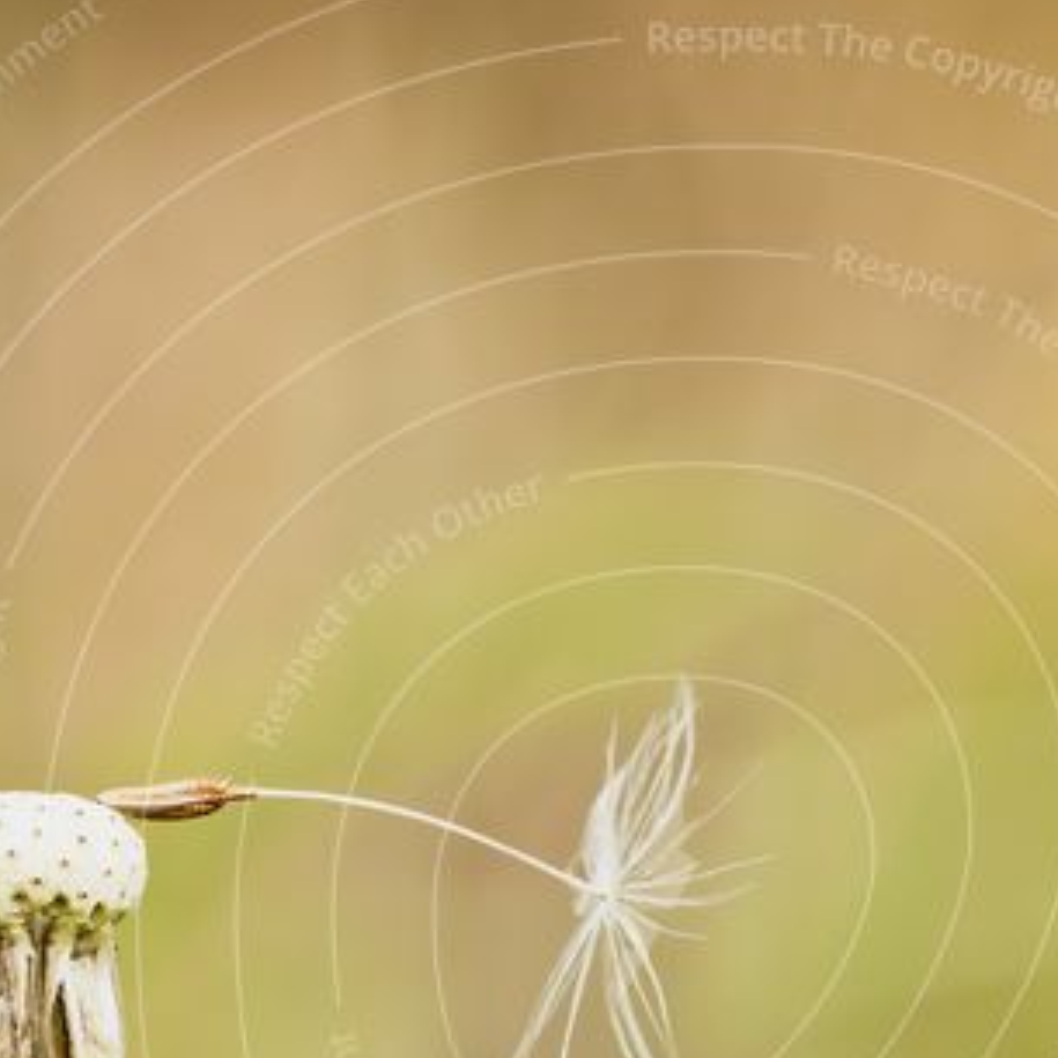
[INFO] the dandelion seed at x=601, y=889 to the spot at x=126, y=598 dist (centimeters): 1.5
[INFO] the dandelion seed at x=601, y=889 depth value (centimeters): 10.3
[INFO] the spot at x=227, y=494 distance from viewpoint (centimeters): 10.4
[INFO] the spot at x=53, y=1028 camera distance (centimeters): 8.8
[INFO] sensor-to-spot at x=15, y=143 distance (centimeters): 10.3
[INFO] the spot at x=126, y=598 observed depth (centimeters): 10.4
